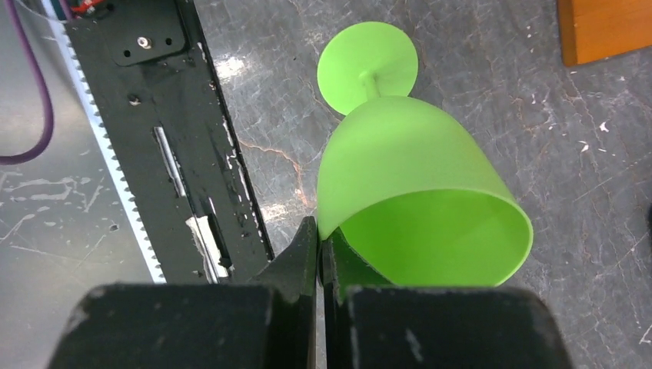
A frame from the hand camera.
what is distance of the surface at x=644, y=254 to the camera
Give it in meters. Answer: 0.351 m
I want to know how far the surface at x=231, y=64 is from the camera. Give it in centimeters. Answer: 31.0 cm
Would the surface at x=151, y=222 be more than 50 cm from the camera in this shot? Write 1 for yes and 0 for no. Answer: 0
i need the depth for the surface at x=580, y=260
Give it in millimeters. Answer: 352 mm
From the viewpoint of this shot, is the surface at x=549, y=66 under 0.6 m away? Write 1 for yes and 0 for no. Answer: 1
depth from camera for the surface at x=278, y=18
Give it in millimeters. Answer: 302 mm
